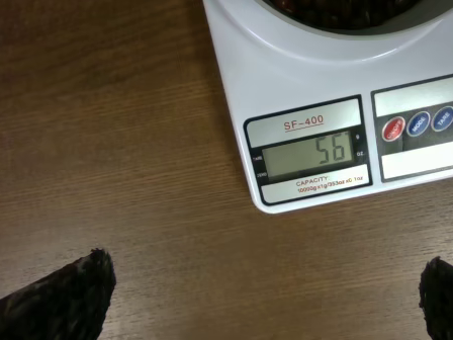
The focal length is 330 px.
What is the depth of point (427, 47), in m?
0.176
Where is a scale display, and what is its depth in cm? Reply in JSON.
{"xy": [319, 152], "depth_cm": 19.4}
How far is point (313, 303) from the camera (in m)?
0.233
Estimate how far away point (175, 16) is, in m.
0.199
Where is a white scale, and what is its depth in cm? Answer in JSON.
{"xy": [366, 111], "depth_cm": 18.6}
